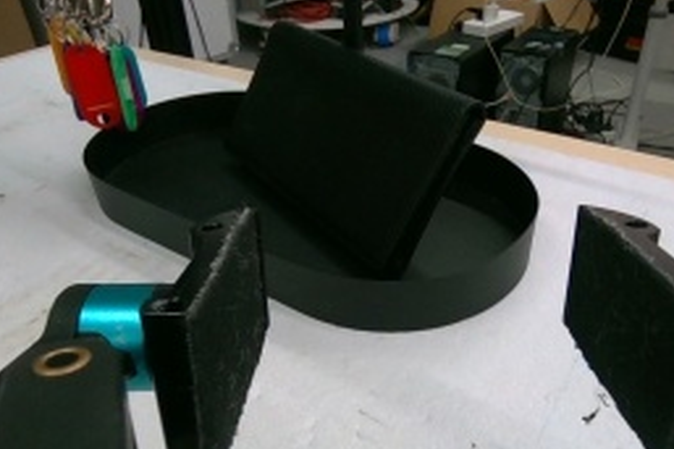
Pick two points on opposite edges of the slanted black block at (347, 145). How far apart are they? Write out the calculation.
Physical span ≈ 9.4 cm
Edges: (314, 225), (382, 63)
Apparent span = √((382 - 314)² + (225 - 63)²) = 176 px
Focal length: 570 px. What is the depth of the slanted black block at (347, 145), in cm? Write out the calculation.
Depth = focal length · physical span / apparent span = 570 · 9.4 / 176 = 30.4 cm
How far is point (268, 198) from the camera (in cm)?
36.4
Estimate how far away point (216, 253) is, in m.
0.091
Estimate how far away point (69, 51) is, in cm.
30.3
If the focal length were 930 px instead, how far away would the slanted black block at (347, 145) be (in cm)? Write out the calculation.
Depth = focal length · physical span / apparent span = 930 · 9.4 / 176 = 49.7 cm
